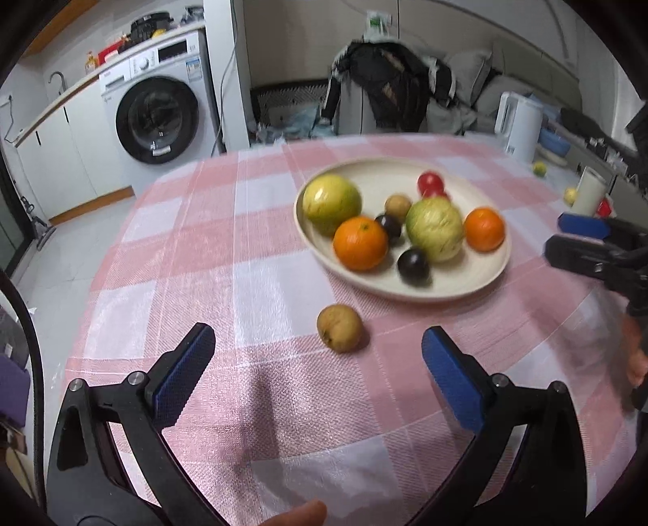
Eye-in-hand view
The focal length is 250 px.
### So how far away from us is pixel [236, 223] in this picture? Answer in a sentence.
The depth of pixel [236, 223] is 287 mm.

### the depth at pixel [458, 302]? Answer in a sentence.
Measured from the camera, pixel [458, 302] is 193 mm away.

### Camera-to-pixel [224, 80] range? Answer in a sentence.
Pixel [224, 80] lies at roughly 1098 mm from the camera.

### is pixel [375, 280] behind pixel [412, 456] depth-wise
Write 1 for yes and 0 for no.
1

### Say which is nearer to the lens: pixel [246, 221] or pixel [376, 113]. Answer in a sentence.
Looking at pixel [246, 221] and pixel [376, 113], the camera sits closer to pixel [246, 221].

